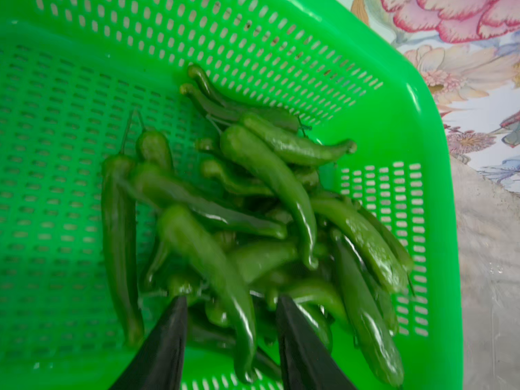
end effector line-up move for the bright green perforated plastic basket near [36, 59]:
left: 12.4 centimeters, up: 8.6 centimeters
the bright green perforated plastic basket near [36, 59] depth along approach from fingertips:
9.9 centimeters
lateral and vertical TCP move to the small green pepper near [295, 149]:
right: 4.3 centimeters, up: 3.3 centimeters
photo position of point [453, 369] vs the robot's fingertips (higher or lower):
lower
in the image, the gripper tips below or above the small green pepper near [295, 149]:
below
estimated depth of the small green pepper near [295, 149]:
16.0 centimeters
